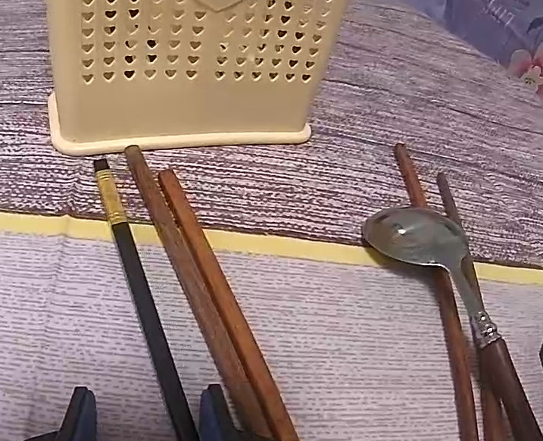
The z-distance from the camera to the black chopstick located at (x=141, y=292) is 14.8 cm.
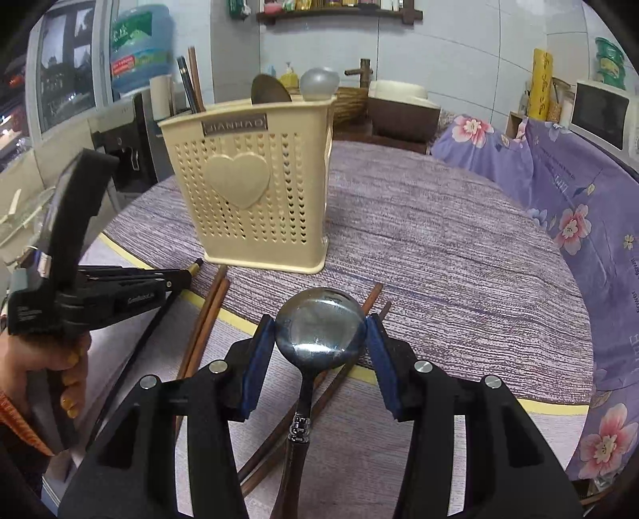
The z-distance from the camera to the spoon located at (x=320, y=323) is 11.3 cm.
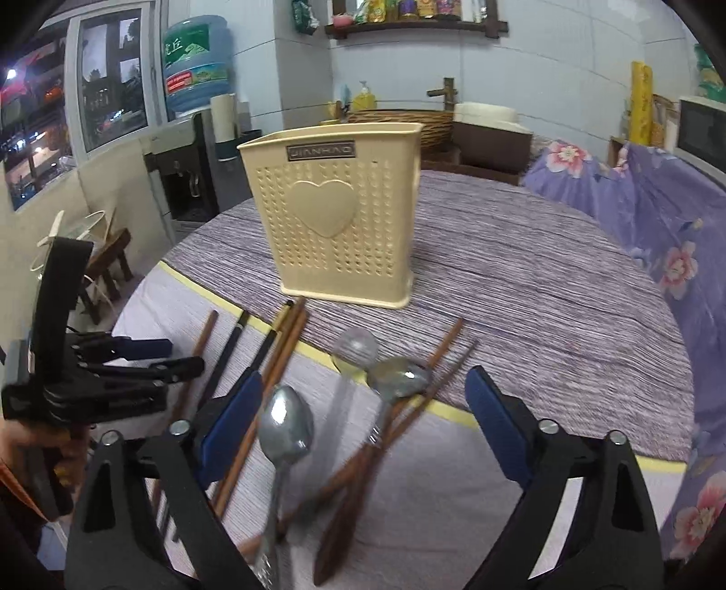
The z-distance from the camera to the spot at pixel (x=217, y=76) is 66.7 cm.
